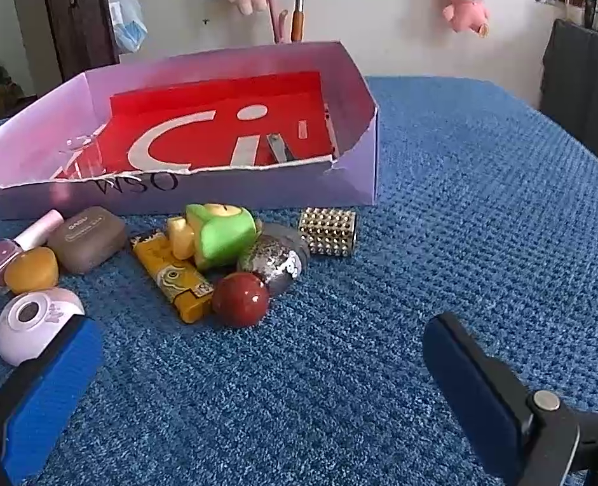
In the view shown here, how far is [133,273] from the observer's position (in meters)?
0.210

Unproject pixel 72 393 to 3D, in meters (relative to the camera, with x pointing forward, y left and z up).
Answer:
(0.083, 0.057, -0.041)

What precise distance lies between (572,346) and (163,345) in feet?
0.650

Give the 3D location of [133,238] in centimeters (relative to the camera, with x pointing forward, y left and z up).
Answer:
(22.3, 10.1, 0.1)

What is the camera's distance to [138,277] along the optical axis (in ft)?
0.683

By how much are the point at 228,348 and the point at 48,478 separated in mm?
102

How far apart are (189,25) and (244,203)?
3.907 feet

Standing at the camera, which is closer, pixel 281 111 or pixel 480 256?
pixel 480 256

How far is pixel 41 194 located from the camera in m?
0.234

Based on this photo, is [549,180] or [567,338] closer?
[567,338]

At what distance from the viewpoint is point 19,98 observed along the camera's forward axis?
117.83 inches

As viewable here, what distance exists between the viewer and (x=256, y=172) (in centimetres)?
22.7

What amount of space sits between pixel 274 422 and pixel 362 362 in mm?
45

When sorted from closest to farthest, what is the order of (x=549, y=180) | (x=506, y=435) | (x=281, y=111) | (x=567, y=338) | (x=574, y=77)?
(x=506, y=435) → (x=567, y=338) → (x=549, y=180) → (x=281, y=111) → (x=574, y=77)

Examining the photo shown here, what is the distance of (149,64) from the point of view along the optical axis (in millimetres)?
382

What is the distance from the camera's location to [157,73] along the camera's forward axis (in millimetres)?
388

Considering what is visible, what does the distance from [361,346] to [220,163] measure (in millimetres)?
200

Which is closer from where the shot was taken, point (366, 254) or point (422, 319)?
point (422, 319)

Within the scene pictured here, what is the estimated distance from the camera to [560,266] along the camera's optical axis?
19.2cm

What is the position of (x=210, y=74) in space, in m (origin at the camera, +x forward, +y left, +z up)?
(0.392, 0.095, 0.184)

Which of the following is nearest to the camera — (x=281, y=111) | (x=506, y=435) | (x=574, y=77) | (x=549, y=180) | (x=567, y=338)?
(x=506, y=435)

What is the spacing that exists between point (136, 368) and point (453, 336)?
13.5cm

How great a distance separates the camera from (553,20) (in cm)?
104.2
